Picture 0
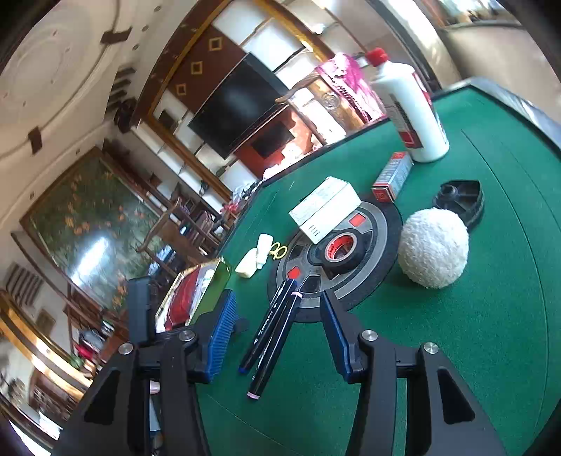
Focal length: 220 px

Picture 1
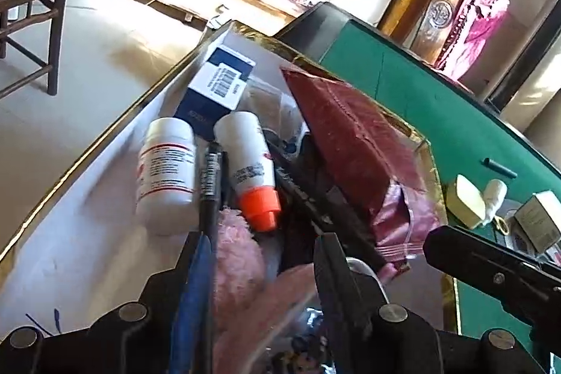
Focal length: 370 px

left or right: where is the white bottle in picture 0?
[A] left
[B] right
[B] right
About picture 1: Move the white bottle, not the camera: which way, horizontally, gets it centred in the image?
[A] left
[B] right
[B] right
